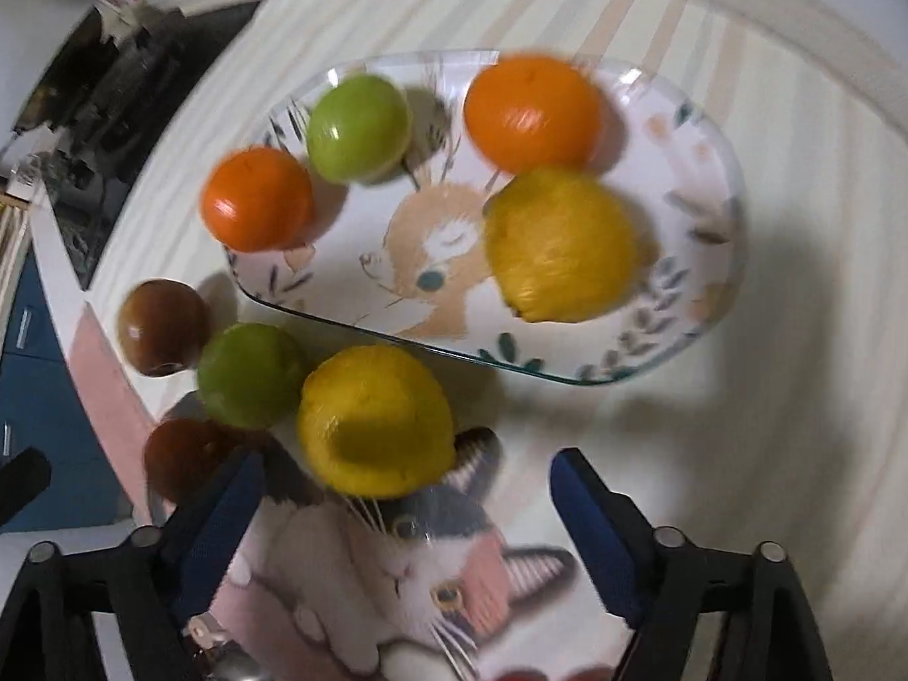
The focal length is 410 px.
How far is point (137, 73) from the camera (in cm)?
39.6
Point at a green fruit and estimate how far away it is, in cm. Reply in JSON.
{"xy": [358, 134], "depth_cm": 17.3}
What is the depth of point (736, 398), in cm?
13.6
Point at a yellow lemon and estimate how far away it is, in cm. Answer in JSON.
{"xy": [373, 416], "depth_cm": 14.1}
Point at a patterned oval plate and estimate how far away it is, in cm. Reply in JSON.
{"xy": [392, 262], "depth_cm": 20.2}
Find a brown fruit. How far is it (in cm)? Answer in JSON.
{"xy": [163, 319], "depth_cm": 21.5}
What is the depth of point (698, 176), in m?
0.136
